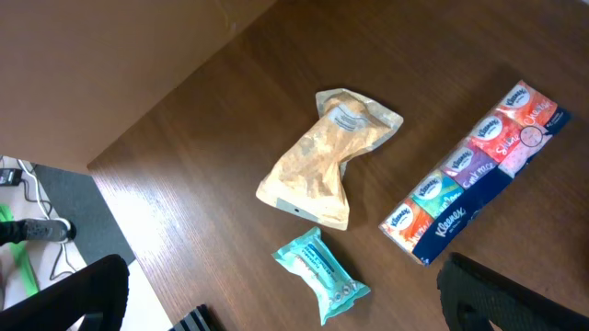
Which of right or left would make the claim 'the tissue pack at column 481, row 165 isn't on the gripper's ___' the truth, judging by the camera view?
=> Left
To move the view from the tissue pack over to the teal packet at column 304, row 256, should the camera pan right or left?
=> Left
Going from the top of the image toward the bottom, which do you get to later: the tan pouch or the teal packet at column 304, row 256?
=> The teal packet
